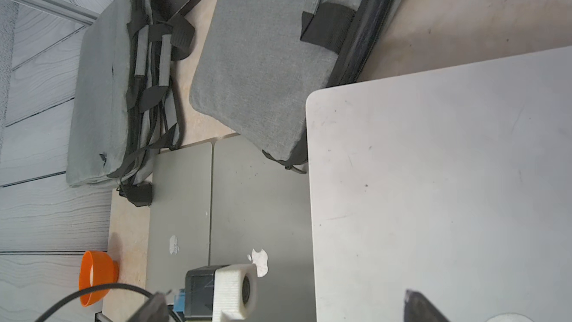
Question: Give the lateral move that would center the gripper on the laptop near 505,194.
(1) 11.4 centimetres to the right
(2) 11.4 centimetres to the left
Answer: 1

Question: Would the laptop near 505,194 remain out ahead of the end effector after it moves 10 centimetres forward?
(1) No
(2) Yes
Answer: 1

